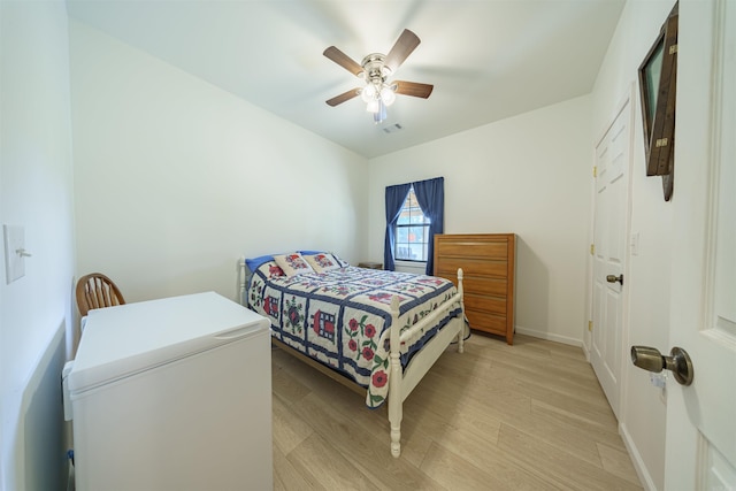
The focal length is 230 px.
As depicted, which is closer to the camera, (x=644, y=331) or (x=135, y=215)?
(x=644, y=331)

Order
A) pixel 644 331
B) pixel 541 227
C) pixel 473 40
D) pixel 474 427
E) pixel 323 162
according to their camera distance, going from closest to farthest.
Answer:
1. pixel 644 331
2. pixel 474 427
3. pixel 473 40
4. pixel 541 227
5. pixel 323 162

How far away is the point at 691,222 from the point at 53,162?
7.73 feet

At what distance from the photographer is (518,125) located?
2832 mm

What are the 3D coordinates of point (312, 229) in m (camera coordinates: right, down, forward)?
(-0.84, -0.24, 3.42)

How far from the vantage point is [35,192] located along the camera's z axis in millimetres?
856

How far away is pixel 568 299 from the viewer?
2.61m

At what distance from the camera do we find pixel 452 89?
2352 mm

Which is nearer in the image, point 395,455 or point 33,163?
point 33,163

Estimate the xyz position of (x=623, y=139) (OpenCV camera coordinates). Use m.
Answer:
(1.66, -0.69, 1.48)

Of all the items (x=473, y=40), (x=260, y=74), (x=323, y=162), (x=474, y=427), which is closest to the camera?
(x=474, y=427)

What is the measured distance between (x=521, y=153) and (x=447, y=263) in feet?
5.38

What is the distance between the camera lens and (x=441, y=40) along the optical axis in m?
1.79

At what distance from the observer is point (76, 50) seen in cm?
167

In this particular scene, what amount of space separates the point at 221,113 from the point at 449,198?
3.02m

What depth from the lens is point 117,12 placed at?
160 cm

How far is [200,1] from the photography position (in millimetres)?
1529

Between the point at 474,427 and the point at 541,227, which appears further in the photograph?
the point at 541,227

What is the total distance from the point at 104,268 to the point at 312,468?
2154 millimetres

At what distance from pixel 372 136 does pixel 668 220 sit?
312cm

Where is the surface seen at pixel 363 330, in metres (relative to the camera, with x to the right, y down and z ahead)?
(-0.03, 0.54, 1.44)

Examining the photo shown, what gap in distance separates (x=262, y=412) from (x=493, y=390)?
173 centimetres

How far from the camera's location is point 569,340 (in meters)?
2.58
